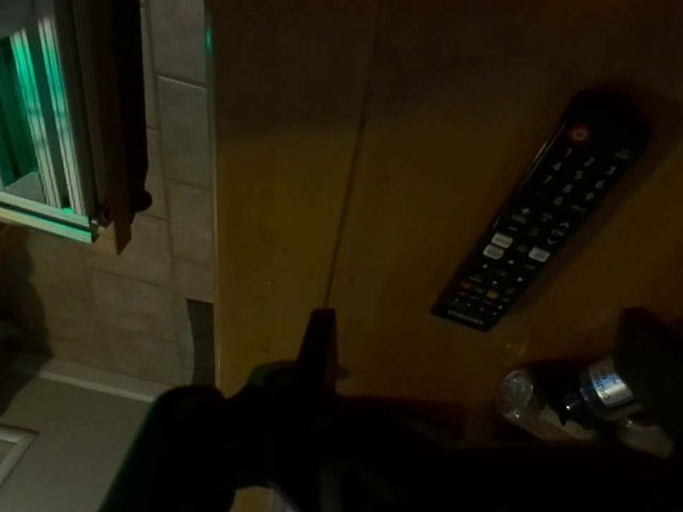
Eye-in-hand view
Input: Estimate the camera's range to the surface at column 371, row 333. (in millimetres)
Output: 406 millimetres
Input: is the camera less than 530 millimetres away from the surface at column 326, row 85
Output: yes
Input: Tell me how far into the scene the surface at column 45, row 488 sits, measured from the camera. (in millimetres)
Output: 2111 millimetres
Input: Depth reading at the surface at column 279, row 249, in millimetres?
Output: 357 millimetres
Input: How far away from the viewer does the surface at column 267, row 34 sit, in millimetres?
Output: 254 millimetres
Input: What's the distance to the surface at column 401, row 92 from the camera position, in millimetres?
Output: 261 millimetres
